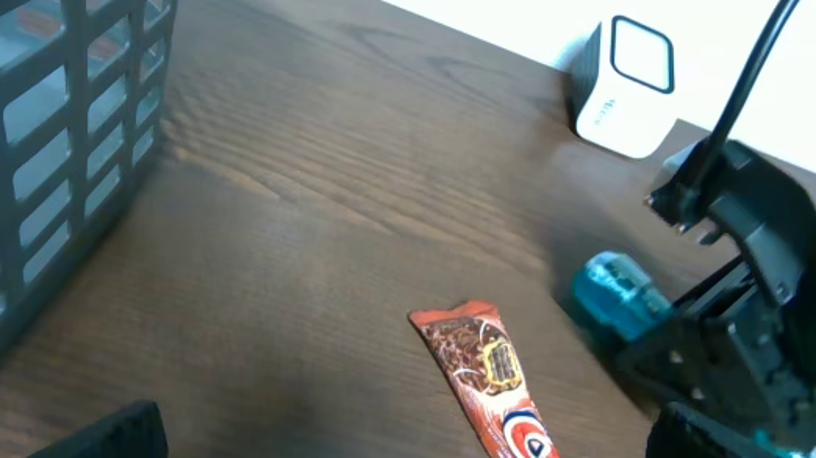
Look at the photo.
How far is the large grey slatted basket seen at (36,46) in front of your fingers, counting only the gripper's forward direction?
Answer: 6.6 centimeters.
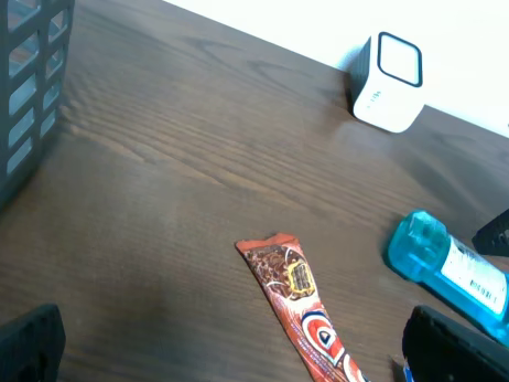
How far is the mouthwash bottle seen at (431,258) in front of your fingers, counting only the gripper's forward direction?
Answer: 17.7 centimeters.
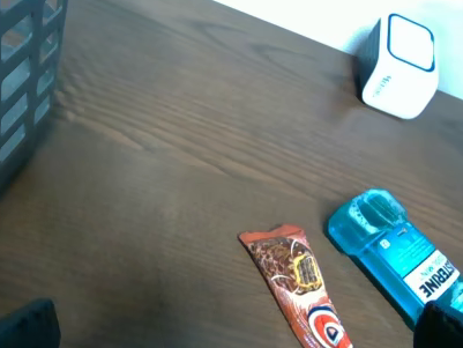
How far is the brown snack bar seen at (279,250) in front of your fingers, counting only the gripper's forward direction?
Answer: 15.0 centimeters.
